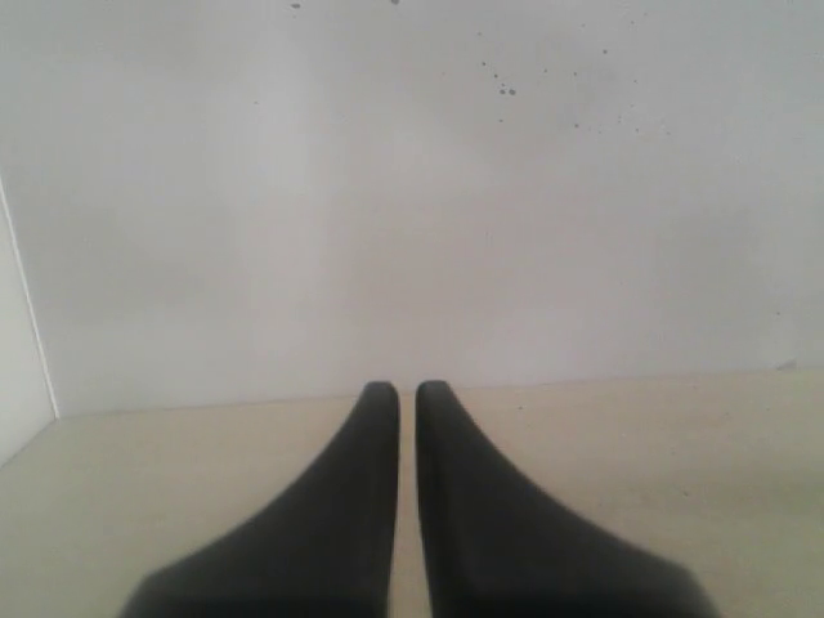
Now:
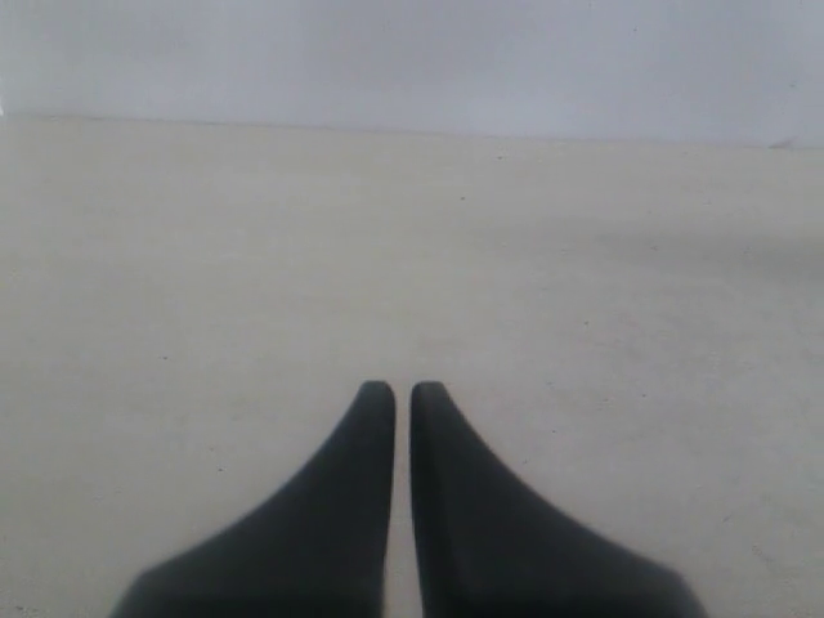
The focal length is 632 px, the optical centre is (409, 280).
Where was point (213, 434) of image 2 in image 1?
out of view
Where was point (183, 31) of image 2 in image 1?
[225, 326]
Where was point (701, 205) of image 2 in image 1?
[717, 443]
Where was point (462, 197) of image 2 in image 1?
hidden
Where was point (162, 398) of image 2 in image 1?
out of view
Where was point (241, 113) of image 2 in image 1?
[274, 389]
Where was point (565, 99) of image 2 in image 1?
[569, 349]
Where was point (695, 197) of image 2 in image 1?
[710, 434]
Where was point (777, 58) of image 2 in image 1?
[754, 297]
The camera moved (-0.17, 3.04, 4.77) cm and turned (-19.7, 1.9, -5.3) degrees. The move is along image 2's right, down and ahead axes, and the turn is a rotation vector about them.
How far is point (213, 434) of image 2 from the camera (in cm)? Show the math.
Same point in image 1: out of view, so can't triangulate
Depth ≈ 32.3 cm
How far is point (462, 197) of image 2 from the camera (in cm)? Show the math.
Same point in image 1: hidden, so can't triangulate
Depth ≈ 53.4 cm
